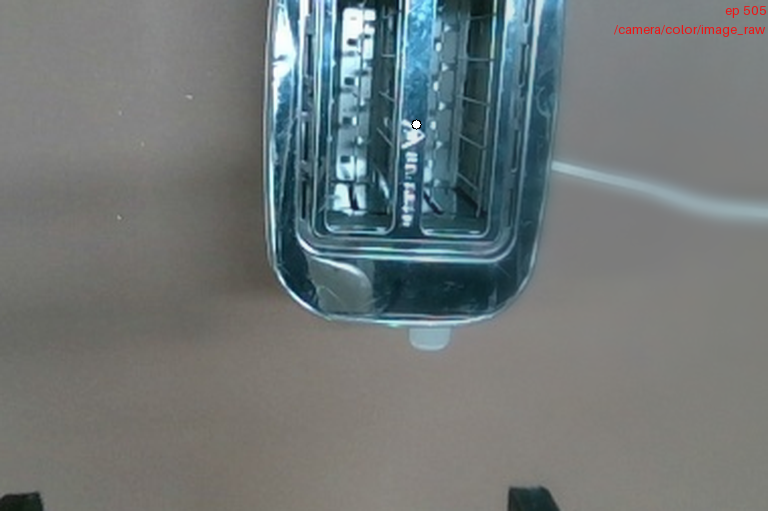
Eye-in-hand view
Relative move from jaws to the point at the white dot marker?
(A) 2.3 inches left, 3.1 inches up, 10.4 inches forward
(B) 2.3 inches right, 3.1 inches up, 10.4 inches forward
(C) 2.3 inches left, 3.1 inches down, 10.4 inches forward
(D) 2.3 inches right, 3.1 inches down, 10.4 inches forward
(B) 2.3 inches right, 3.1 inches up, 10.4 inches forward
